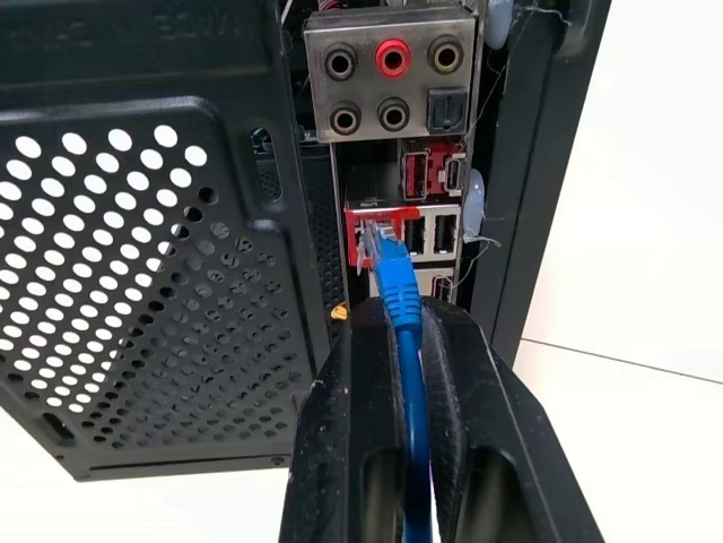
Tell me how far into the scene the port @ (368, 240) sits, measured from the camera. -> 12 cm.
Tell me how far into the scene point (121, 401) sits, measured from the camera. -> 16 cm.
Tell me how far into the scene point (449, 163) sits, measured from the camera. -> 11 cm.
